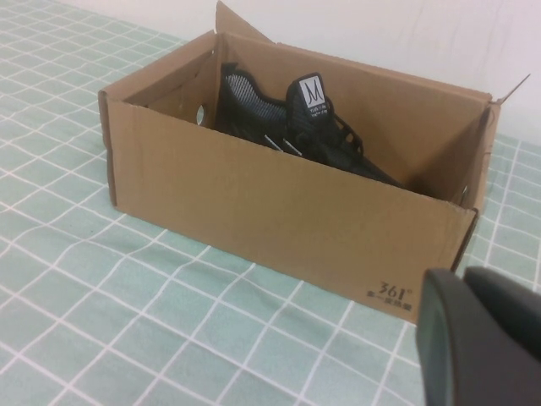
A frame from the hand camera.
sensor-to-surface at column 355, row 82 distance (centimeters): 54
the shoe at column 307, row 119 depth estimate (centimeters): 54
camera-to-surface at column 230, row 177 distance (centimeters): 47
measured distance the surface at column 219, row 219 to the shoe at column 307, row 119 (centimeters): 14
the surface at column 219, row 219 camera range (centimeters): 51
